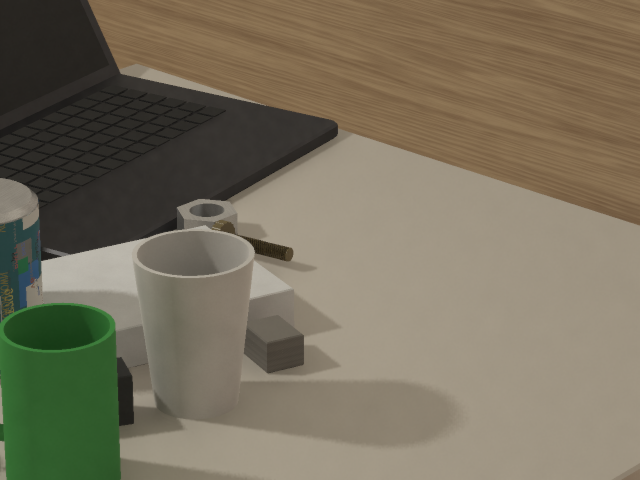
Relative to the camera, the block at (274, 344) sits at a depth of 156 centimetres.
From the lens, the laptop at (122, 134) is about 192 centimetres away.
Of the spot at pixel (283, 42) and the cup at (194, 318), the one farther from the camera is the spot at pixel (283, 42).
Seen from the camera, the spot at pixel (221, 381) lies at a depth of 150 centimetres.
The depth at the spot at pixel (34, 417) is 139 centimetres.
Of the spot at pixel (474, 3) and the spot at pixel (230, 197), the camera is closer to the spot at pixel (230, 197).
Of the spot at pixel (148, 154) and the spot at pixel (99, 4), the one in front from the camera's view is the spot at pixel (148, 154).
Measured point to point, the laptop at (122, 134) and the spot at pixel (283, 42) are 249 centimetres apart.
